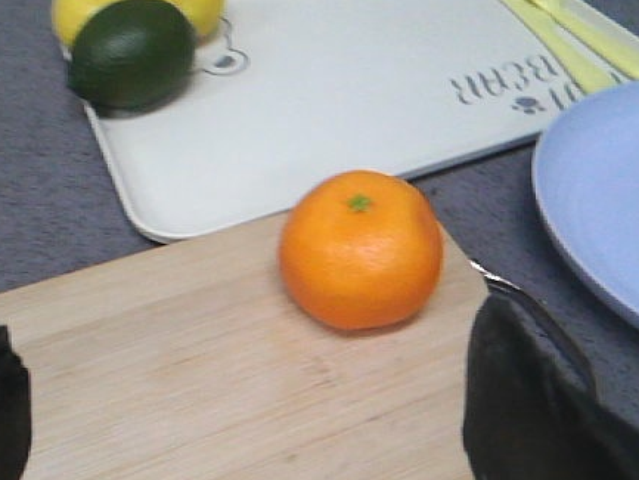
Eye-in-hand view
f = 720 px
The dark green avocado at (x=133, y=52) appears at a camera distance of 43.2 centimeters.
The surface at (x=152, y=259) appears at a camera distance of 36.3 centimeters.
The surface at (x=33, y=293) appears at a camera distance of 34.4 centimeters.
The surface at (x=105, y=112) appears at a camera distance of 46.8 centimeters.
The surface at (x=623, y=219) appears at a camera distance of 41.6 centimeters.
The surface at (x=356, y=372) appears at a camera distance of 32.4 centimeters.
